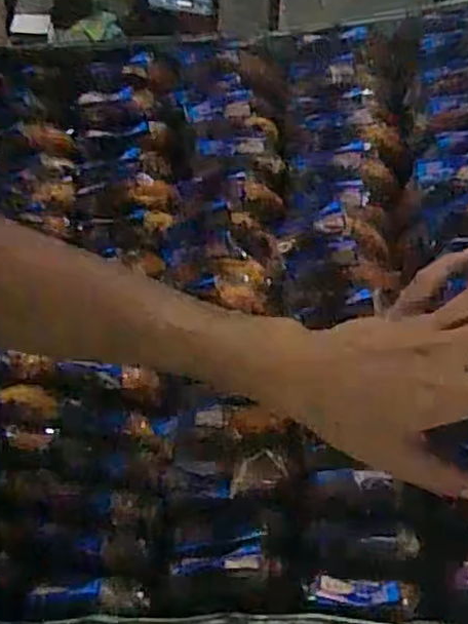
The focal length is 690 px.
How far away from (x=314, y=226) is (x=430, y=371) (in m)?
0.14

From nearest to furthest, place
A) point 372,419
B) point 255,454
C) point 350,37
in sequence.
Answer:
point 372,419 → point 255,454 → point 350,37

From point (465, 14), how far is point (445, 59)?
36 mm

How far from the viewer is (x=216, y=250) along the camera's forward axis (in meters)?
0.52

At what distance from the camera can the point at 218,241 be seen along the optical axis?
20.30 inches

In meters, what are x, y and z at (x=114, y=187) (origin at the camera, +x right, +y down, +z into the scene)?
(-0.094, -0.099, 0.552)

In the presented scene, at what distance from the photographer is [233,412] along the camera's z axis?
469 millimetres

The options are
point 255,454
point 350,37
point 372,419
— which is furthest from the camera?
point 350,37

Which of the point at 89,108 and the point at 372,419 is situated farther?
the point at 89,108

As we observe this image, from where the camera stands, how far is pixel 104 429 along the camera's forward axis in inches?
19.91

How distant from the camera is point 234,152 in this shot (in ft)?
1.76

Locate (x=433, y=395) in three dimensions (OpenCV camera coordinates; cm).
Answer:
(11.7, 4.9, 40.1)

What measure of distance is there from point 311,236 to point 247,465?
0.16m

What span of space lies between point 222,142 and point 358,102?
109 mm

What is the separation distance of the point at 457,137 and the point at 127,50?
0.27 meters

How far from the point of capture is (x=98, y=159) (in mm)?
556

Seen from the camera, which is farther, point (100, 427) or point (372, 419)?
point (100, 427)

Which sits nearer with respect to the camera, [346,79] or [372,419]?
[372,419]

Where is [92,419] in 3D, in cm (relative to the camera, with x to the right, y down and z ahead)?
(-10.3, 7.8, 51.0)

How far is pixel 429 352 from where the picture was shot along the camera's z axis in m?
0.40

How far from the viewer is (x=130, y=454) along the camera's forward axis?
0.50m

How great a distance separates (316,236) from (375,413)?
13.9 centimetres

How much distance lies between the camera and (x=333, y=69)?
0.52m
